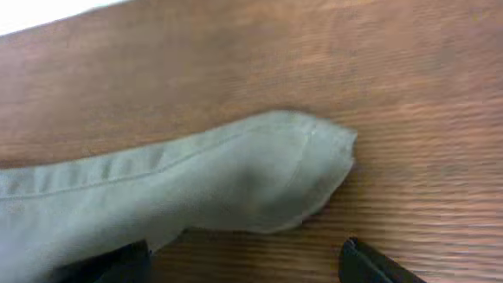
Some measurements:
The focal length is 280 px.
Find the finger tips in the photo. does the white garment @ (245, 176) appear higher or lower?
higher

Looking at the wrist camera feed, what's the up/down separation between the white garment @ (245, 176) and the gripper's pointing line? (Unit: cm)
1.1 up

